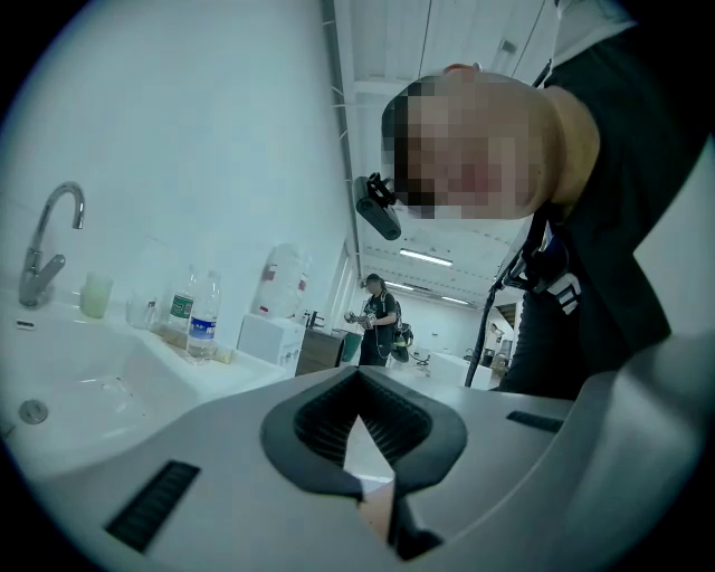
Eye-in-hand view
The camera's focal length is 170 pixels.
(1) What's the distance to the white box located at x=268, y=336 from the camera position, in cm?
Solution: Depth: 83.6 cm.
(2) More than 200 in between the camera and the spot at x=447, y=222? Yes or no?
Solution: No.
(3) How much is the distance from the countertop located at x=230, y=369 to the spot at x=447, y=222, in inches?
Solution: I get 125.7 in.
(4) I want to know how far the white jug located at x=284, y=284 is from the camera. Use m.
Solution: I'd say 0.940 m.
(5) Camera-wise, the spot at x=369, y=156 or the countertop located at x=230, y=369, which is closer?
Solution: The countertop located at x=230, y=369, by the look of it.
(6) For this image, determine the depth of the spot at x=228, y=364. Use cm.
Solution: The spot at x=228, y=364 sits about 36.4 cm away.
